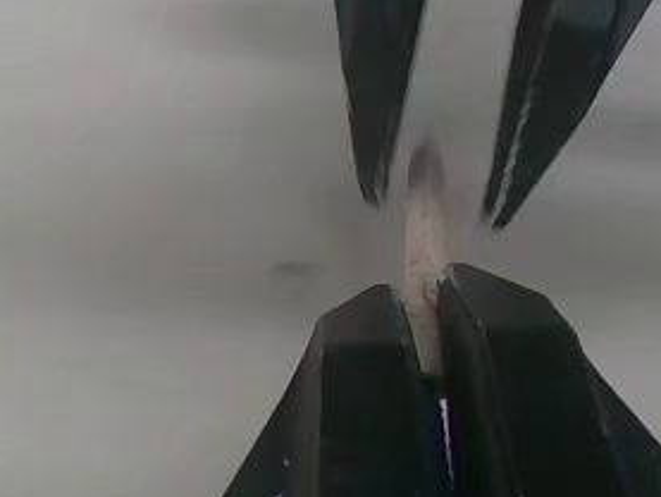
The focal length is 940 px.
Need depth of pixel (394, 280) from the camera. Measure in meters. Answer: From where the picture was taken, pixel (394, 280) is about 0.139 meters away.
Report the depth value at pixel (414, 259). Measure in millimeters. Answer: Seen from the camera, pixel (414, 259) lies at a depth of 114 millimeters.
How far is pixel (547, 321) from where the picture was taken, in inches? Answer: Seen from the camera, pixel (547, 321) lies at a depth of 3.1 inches.
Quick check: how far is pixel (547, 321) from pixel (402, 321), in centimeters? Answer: Taking depth into account, pixel (547, 321) and pixel (402, 321) are 1.3 centimeters apart.
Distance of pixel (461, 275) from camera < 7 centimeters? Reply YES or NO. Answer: NO
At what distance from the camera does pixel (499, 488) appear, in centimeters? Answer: Along the camera's viewing axis, pixel (499, 488) is 6.5 centimeters out.
